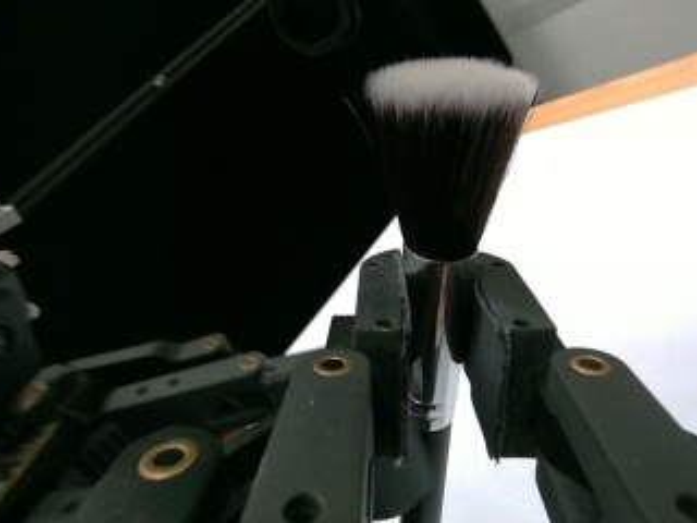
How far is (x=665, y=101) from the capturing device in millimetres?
368

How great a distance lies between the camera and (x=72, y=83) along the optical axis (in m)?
1.06

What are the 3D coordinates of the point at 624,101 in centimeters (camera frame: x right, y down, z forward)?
(27.5, -16.0, 44.6)

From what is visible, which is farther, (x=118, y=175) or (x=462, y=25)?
(x=462, y=25)

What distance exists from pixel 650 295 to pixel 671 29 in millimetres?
1380

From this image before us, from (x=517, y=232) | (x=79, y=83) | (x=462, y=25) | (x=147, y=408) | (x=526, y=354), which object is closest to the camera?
(x=526, y=354)

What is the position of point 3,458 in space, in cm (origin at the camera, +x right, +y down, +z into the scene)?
(-9.0, 5.2, 13.2)

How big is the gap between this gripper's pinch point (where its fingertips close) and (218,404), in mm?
74

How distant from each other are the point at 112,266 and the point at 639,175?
1.05 m

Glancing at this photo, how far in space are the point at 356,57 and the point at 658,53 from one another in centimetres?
89.0

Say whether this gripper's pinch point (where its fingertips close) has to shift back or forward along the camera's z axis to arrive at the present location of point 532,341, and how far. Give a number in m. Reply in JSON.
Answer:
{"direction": "back", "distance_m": 0.040}

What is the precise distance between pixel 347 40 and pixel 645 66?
902 millimetres

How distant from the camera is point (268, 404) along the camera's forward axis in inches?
5.49

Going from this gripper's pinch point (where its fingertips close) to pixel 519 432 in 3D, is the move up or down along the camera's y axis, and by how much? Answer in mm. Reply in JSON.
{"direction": "down", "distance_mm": 22}

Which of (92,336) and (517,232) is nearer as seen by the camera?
(517,232)

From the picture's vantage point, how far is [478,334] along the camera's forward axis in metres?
0.09

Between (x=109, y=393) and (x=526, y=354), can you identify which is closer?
(x=526, y=354)

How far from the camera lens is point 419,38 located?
4.696 feet

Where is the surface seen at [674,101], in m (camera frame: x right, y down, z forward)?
(0.265, -0.130, 0.359)

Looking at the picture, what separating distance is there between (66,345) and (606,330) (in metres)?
1.09

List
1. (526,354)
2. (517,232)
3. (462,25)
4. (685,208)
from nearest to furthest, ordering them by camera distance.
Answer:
1. (526,354)
2. (685,208)
3. (517,232)
4. (462,25)

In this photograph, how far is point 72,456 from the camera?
0.14 metres

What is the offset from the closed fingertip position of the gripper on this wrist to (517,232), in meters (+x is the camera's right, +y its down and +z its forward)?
(0.124, -0.031, 0.276)

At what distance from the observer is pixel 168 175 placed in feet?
3.78

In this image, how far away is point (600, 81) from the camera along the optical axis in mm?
1469

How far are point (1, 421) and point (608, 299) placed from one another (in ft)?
0.94

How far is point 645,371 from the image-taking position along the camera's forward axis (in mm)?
223
